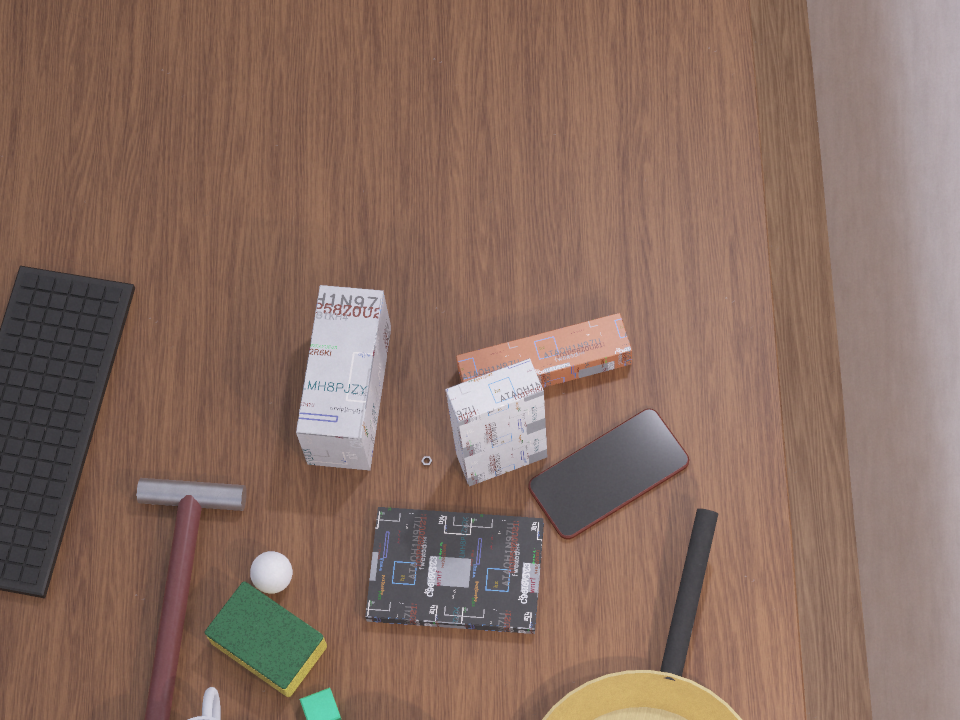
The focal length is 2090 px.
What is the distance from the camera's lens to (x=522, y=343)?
86.53 inches

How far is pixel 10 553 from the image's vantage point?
2157 mm

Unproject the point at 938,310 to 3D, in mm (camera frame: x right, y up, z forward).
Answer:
(499, 54, 2277)

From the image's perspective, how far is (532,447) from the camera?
2.144 metres

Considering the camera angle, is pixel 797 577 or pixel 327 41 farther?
pixel 797 577

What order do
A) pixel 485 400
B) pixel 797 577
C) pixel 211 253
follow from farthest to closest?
1. pixel 797 577
2. pixel 211 253
3. pixel 485 400

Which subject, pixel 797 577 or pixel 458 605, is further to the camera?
pixel 797 577

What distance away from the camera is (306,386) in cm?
212.8

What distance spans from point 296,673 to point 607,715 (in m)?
0.311

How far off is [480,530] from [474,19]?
0.623 m

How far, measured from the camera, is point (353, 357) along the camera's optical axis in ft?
7.015

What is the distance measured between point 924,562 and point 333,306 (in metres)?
0.772

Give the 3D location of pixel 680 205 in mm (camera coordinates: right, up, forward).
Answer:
(220, 170, 2295)

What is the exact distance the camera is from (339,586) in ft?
7.032

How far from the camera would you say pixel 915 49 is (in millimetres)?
2364

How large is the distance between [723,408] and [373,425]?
368mm

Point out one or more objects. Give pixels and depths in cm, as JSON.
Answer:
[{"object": "phone", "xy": [608, 473], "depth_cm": 216.8}]

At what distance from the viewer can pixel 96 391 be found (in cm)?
222.7
